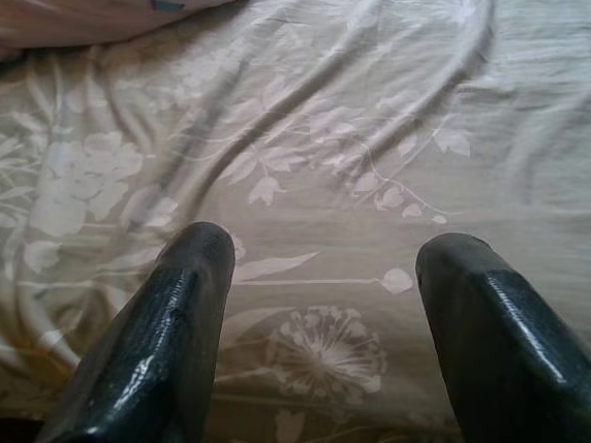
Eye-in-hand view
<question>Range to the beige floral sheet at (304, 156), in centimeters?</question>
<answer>Estimated at 38.9 cm.</answer>
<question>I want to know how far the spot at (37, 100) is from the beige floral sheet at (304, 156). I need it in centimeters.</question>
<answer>29.8 cm</answer>
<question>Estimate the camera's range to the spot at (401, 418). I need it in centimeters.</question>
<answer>About 32.0 cm.</answer>
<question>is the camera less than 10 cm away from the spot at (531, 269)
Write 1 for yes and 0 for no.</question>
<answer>0</answer>
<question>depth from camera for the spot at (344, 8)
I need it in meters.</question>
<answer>The spot at (344, 8) sits about 0.509 m away.</answer>
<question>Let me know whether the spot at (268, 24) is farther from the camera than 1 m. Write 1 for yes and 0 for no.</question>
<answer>0</answer>
